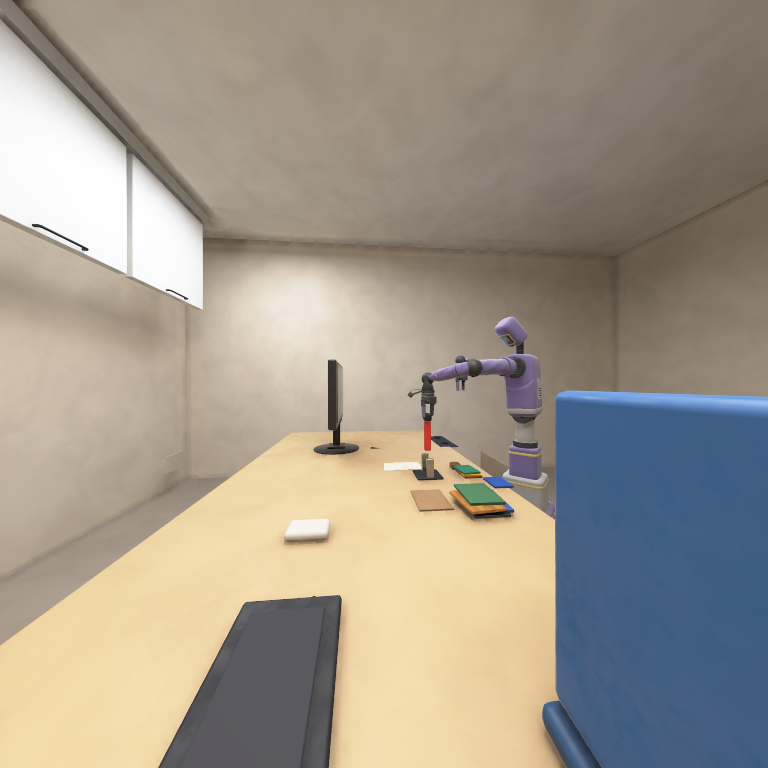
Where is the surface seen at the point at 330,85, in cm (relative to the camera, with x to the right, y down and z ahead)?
(-32.7, -182.6, 164.7)

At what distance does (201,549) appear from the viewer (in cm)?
75.8

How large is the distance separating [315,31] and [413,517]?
93.67 inches

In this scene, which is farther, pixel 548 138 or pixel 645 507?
pixel 548 138

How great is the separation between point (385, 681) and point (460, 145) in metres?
2.88

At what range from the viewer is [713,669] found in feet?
0.66

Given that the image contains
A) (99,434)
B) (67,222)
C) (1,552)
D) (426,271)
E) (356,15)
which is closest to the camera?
(356,15)

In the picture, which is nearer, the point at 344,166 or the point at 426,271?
the point at 344,166

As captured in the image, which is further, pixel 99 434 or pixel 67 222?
pixel 99 434

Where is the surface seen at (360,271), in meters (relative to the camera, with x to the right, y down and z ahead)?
(-0.309, -1.477, 3.534)

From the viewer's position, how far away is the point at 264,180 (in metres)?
2.42

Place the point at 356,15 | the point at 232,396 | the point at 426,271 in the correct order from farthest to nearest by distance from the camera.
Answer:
the point at 426,271 → the point at 232,396 → the point at 356,15

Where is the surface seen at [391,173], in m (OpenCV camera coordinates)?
(0.065, -1.828, 2.337)

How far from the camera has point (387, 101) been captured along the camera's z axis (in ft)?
5.71

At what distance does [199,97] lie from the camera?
1.71m

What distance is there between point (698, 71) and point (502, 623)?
299.6 cm

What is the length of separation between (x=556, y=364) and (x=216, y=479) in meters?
4.74

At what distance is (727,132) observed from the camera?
1.96 meters

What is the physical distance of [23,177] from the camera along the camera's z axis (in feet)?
4.31

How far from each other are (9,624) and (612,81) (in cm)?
441.4

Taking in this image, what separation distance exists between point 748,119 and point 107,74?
4.16 metres

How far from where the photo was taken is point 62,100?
1.49 metres

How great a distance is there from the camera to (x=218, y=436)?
337.2 cm
